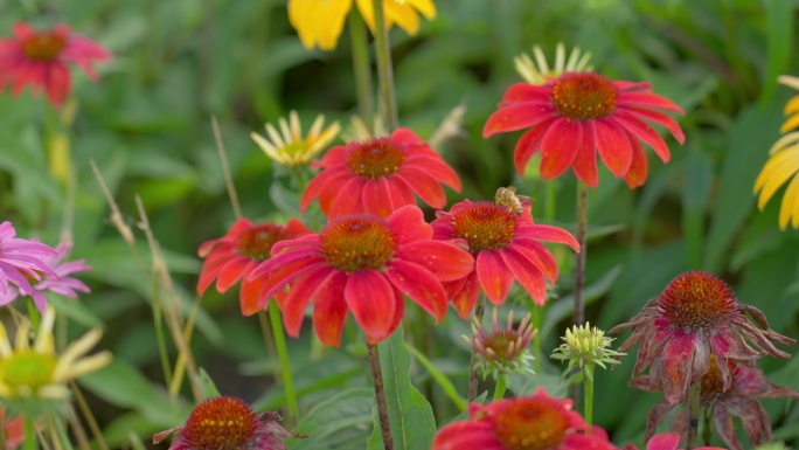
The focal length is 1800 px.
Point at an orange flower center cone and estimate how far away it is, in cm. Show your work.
Position in the image: (696, 300)
Endpoints: (658, 302), (735, 300)
Apparent size = √((735 − 658)² + (302 − 300)²) = 77 px
True size ≈ 3.0 cm
Depth = focal length × true size / apparent size = 1800 × 3.0 / 77 = 70.1 cm
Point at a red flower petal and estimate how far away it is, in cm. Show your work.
Position in the image: (438, 258)
Endpoints: (398, 249), (473, 268)
Apparent size = √((473 − 398)² + (268 − 249)²) = 77 px
True size ≈ 2.9 cm
Depth = focal length × true size / apparent size = 1800 × 2.9 / 77 = 67.8 cm
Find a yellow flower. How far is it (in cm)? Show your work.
Position in the image: (294, 140)
Endpoints: (258, 145), (340, 130)
Apparent size = √((340 − 258)² + (145 − 130)²) = 83 px
True size ≈ 4.1 cm
Depth = focal length × true size / apparent size = 1800 × 4.1 / 83 = 88.9 cm
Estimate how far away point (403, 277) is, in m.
0.67
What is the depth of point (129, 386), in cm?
118.3
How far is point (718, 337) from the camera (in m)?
0.70
